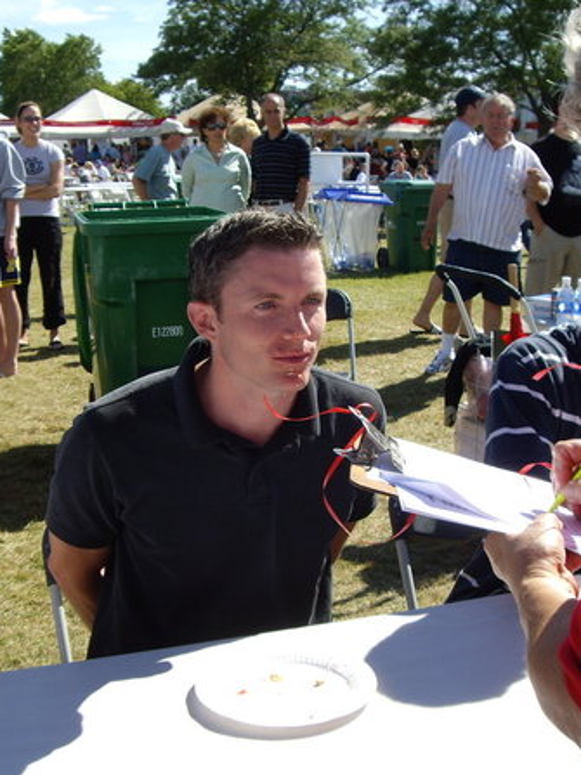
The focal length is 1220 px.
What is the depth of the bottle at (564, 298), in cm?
491.4
